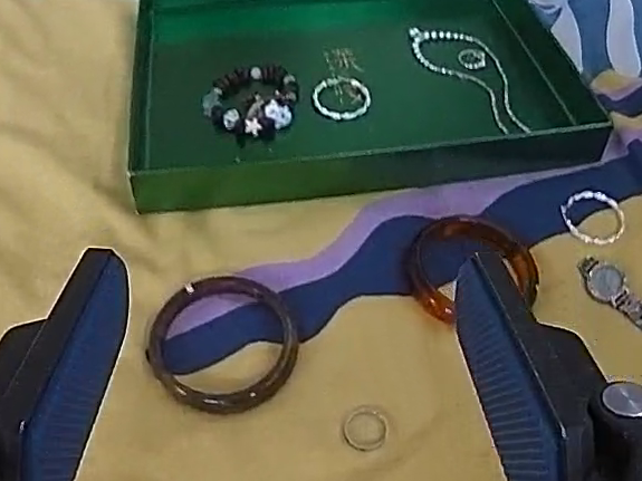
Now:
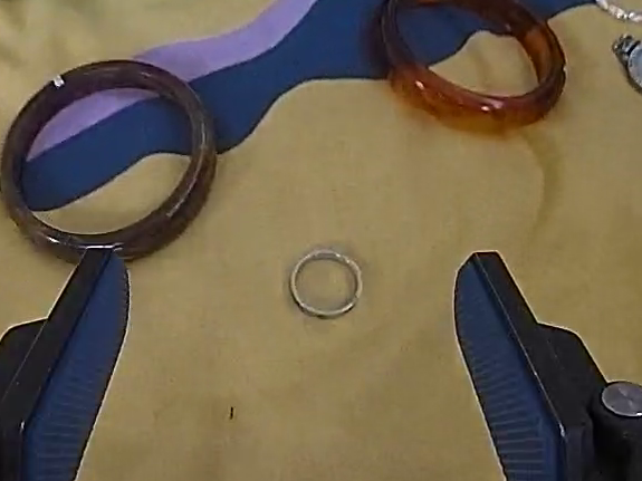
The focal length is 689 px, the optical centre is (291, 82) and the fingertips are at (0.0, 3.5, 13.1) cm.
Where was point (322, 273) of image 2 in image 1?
[364, 423]
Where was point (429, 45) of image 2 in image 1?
[443, 270]
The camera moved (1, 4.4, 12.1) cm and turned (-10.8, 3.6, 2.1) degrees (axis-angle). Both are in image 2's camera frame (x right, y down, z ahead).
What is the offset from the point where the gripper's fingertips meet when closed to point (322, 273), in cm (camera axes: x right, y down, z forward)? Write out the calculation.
In image 1: (364, 423)
Lens distortion: too large to triangulate
Depth ≈ 19.7 cm
Right of the camera = (x − centre x) × depth / focal length = (322 − 291) × 19.7 / 689 = 0.9 cm
Down from the camera = (y − centre y) × depth / focal length = (273 − 82) × 19.7 / 689 = 5.5 cm
From the fingertips = (right, down, depth) − fingertips = (0.9, 5.5, 19.7) − (0.0, 3.5, 13.1) = (0.9, 2.0, 6.6) cm
Would closing now pinch that exact spot? no
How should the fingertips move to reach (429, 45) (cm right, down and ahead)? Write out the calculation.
In image 1: (443, 270)
Lens distortion: too large to triangulate
Depth ≈ 25.6 cm
Right of the camera = (x − centre x) × depth / focal length = (429 − 291) × 25.6 / 689 = 5.1 cm
Down from the camera = (y − centre y) × depth / focal length = (45 − 82) × 25.6 / 689 = -1.4 cm
From the fingertips = (right, down, depth) − fingertips = (5.1, -1.4, 25.6) − (0.0, 3.5, 13.1) = (5.1, -4.9, 12.5) cm
Would closing now pinch that exact spot? no
